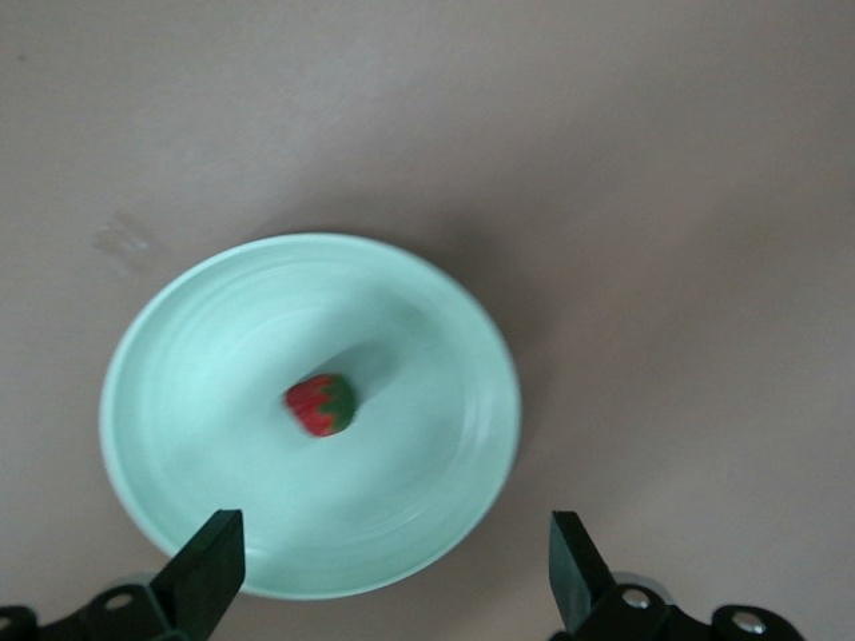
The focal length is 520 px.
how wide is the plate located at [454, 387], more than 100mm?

Yes.

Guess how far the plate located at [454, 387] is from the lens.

275mm.

